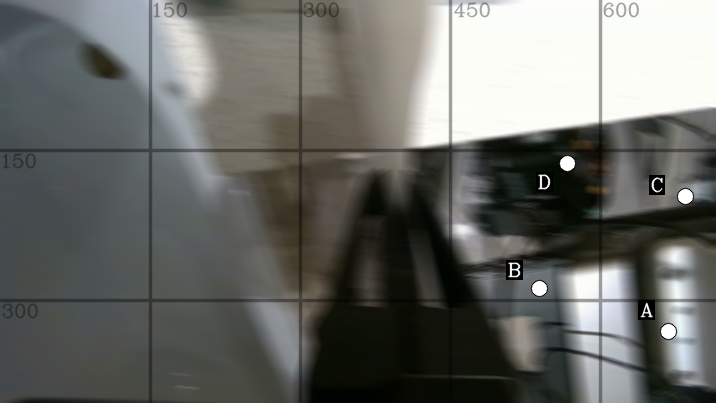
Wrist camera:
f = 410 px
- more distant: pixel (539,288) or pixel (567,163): Pixel (567,163)
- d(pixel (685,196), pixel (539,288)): 1.147 m
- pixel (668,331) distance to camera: 0.358 m
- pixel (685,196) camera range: 1.178 m
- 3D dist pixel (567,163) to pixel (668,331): 0.693 m
